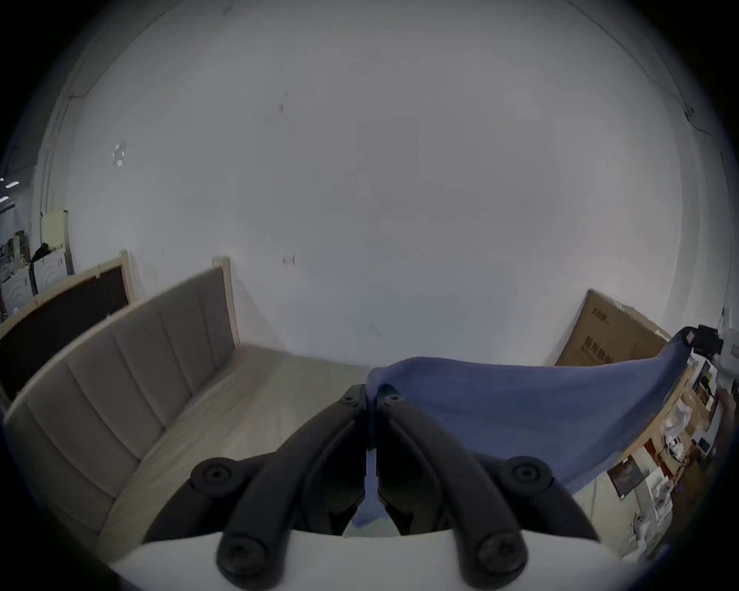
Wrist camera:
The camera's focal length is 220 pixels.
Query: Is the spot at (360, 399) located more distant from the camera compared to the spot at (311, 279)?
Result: No
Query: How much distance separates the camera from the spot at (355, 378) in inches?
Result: ~30.1 inches
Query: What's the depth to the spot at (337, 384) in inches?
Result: ~28.5 inches
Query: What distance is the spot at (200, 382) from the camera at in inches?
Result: ~22.2 inches
